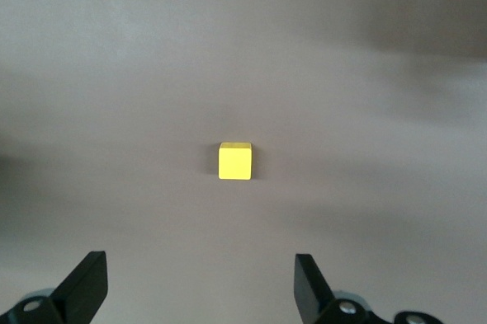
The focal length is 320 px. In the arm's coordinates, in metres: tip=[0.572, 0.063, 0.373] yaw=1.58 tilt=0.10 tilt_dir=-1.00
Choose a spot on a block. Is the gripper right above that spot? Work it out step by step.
Block: at (234, 154)
Going straight down, the gripper lands at: (234, 148)
Gap right in the image ≈ 0.001 m
Gap up in the image ≈ -0.009 m
Image right, in the arm's axes = (cos(yaw), sin(yaw)) = (cos(1.58), sin(1.58)) = (-0.009, 1.000)
Image up, in the arm's axes = (-sin(yaw), cos(yaw)) = (-1.000, -0.009)
Move = gap right × image right + gap up × image up = 0.001 × (-0.009, 1.000) + (-0.009) × (-1.000, -0.009) = (0.009, 0.001) m
Target = tip + move = (0.572, 0.063) + (0.009, 0.001) = (0.581, 0.064) m
Distance to move = √(0.009² + 0.001²) = 0.009 m
Lined up (within 0.02 m)? 0.009 < 0.02, so yes
